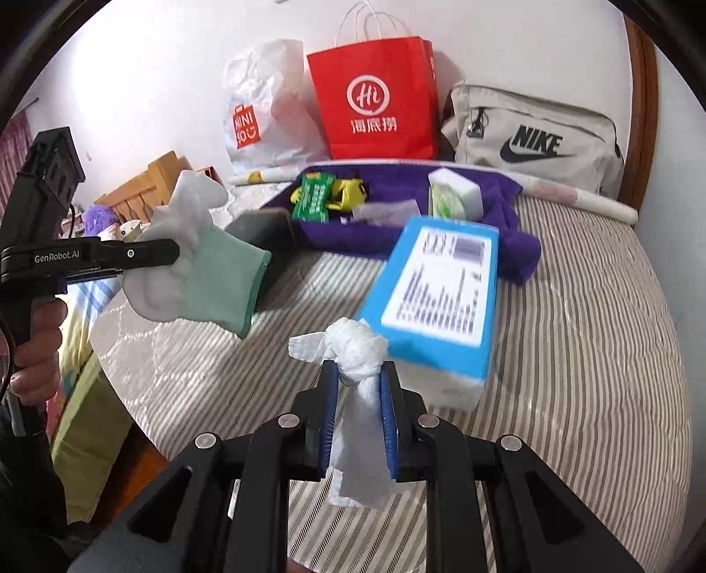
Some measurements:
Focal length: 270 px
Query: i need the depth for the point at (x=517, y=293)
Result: 0.243m.
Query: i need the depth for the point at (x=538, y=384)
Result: 0.177m.
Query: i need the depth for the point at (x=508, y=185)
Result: 0.345m.
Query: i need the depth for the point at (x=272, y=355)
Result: 0.240m.
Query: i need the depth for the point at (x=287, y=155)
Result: 0.519m.
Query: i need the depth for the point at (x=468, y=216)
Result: 0.308m.
